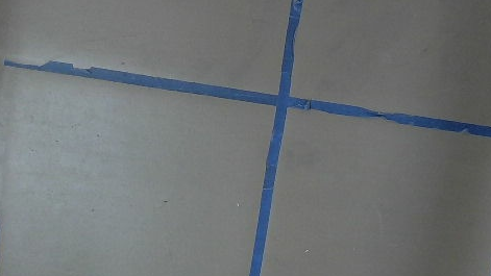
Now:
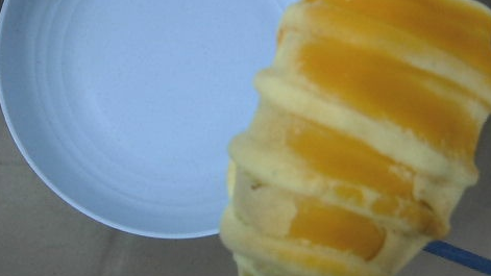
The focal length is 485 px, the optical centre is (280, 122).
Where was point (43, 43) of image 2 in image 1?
out of view
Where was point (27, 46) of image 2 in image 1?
out of view
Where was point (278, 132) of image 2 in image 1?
out of view
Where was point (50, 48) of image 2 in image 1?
out of view
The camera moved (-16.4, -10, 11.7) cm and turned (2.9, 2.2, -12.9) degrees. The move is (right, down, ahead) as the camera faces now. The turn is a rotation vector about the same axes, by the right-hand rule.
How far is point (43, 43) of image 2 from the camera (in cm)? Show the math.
In image 1: out of view, so can't triangulate
Depth ≈ 28.7 cm
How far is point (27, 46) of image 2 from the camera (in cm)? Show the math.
In image 1: out of view, so can't triangulate
Depth ≈ 28.3 cm
